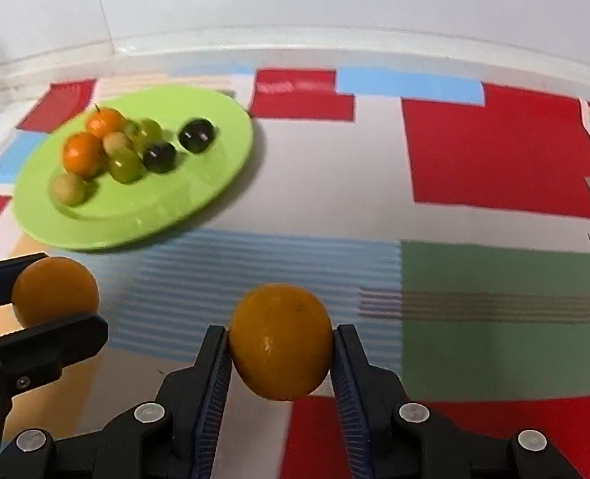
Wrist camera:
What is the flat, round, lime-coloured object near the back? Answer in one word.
Plate
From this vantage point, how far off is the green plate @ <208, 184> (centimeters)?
around 28.2 cm
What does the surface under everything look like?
It is covered in a patchwork of coloured rectangles, including red, white, blue and green, some of them striped.
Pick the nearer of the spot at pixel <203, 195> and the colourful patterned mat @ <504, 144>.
the spot at pixel <203, 195>
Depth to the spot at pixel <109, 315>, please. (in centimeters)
around 22.9 cm
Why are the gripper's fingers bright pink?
The gripper's fingers are actually black, not bright pink.
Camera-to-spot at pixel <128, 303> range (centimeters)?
around 23.4 cm
